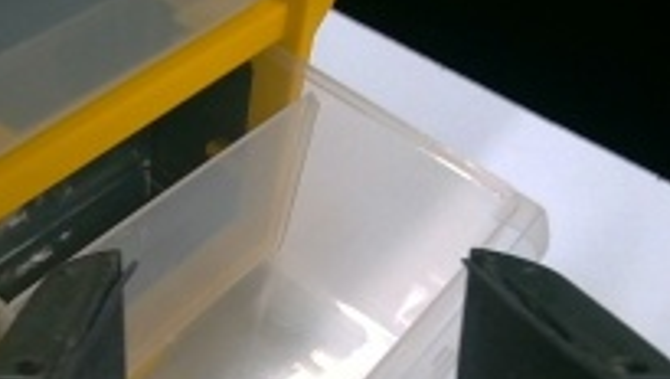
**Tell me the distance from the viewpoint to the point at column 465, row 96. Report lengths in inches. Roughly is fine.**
The depth is 16in.

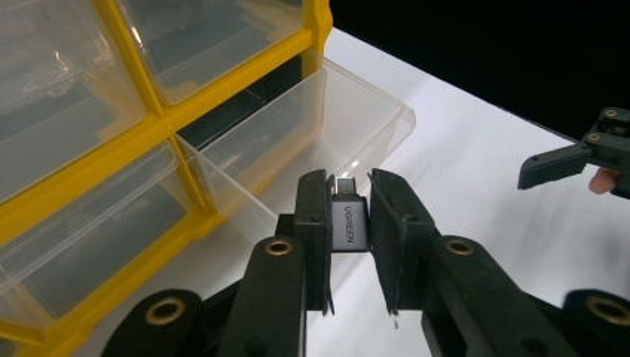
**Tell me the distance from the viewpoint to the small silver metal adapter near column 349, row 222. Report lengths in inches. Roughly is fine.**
The depth is 4in.

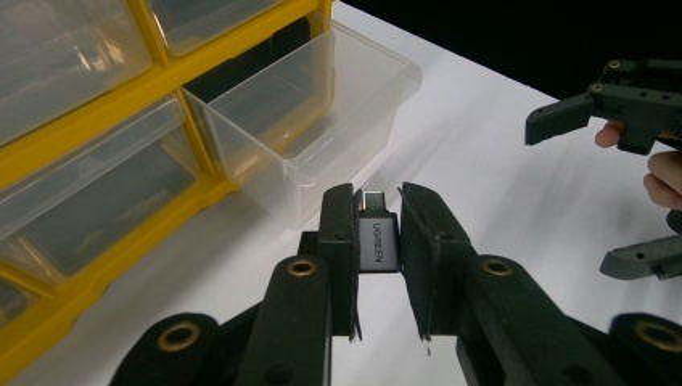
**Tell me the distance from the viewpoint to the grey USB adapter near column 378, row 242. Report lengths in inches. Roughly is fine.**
The depth is 4in.

